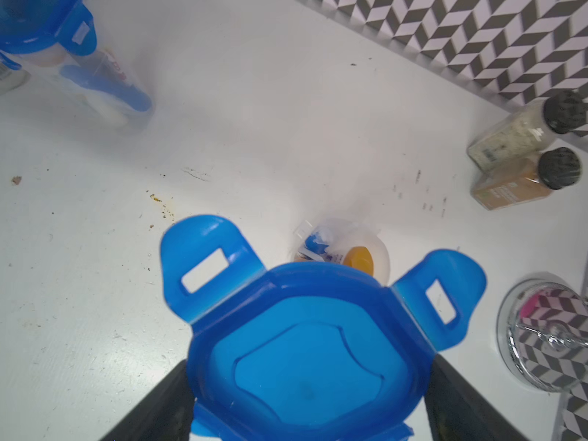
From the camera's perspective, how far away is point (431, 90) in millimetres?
407

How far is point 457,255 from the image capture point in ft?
0.310

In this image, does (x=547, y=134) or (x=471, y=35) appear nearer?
(x=547, y=134)

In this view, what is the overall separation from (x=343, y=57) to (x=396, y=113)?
4.54 inches

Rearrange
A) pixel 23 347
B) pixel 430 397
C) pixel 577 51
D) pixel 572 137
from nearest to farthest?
pixel 430 397 → pixel 23 347 → pixel 577 51 → pixel 572 137

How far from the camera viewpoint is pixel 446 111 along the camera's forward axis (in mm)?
404

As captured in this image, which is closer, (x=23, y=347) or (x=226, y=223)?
(x=226, y=223)

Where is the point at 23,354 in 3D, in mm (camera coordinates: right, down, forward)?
(-303, 139, 271)

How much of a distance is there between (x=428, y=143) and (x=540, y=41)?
16.4 cm

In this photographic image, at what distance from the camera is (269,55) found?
372mm

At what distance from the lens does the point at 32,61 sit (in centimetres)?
19.2

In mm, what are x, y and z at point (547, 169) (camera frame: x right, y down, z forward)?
(292, -55, 284)

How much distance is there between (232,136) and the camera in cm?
34.4

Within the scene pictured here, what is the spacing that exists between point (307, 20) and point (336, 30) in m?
0.047

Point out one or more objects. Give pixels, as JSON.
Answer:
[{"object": "open clear cup", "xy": [343, 248]}, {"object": "blue four-tab lid", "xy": [304, 344]}]

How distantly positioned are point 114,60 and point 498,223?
536 mm

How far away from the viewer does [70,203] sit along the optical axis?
0.988 feet

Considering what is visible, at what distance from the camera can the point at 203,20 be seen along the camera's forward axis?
36.4cm
